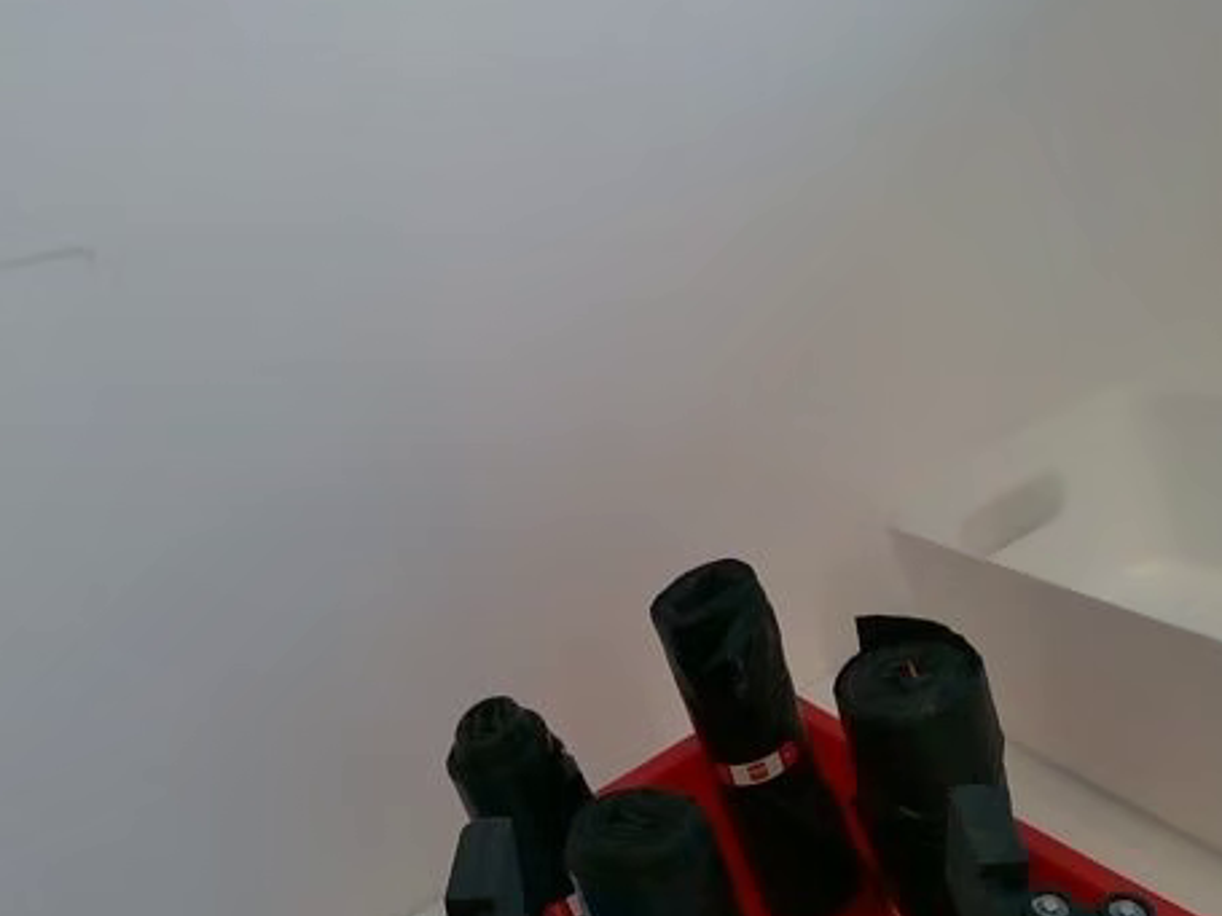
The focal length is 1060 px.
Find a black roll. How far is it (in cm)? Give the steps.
Position in the image: (718, 627)
Edge pixels: (713, 761), (800, 727)
Size in pixels = sqrt((800 - 713)**2 + (761 - 727)**2) = 93 px
True size ~ 3.7 cm
Distance = focal length * true size / size in pixels = 1060 * 3.7 / 93 = 42.2 cm
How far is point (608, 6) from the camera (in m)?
0.505
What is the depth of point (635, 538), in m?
0.563
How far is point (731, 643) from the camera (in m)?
0.392
